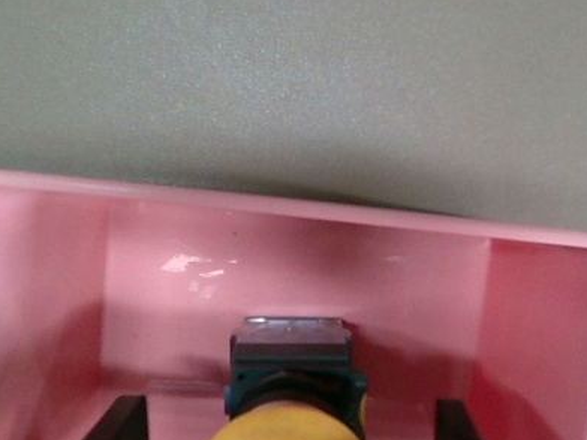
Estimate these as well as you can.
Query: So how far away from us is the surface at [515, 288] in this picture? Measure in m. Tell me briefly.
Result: 0.174 m from the camera.
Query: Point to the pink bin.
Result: [527, 300]
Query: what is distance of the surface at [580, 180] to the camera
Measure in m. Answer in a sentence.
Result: The camera is 0.190 m from the surface at [580, 180].
